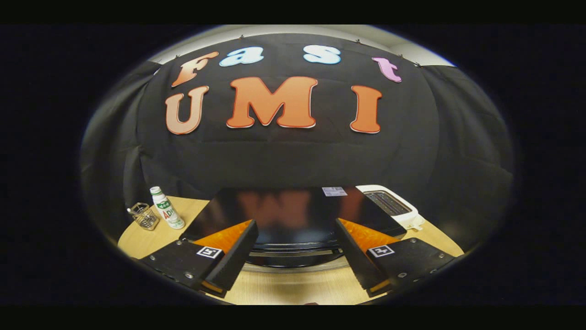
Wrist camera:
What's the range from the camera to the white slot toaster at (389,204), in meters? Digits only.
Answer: 0.344
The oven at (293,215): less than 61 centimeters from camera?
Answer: Yes.
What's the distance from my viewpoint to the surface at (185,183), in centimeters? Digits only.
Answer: 71.5
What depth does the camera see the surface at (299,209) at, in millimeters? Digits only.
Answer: 270
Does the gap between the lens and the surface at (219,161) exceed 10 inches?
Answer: Yes.
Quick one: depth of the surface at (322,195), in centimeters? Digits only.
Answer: 32.9
